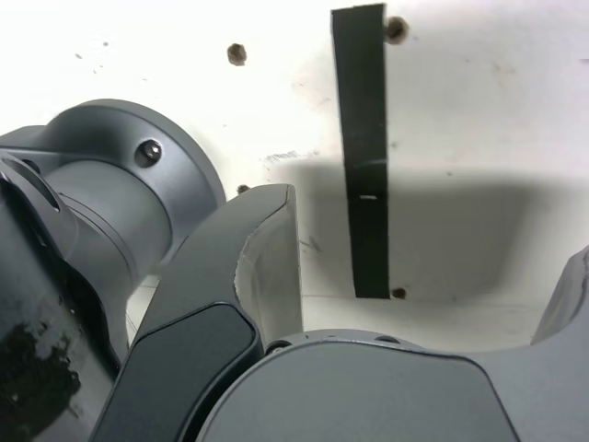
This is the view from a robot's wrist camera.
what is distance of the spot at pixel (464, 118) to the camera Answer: 15 centimetres
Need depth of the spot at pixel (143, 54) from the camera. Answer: 16 centimetres
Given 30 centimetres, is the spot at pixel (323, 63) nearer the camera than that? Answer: yes
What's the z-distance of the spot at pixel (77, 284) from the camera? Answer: 13 centimetres
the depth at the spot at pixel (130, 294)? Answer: 16 centimetres
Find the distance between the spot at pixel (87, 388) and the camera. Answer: 13 centimetres
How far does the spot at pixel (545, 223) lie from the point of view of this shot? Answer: 16 centimetres
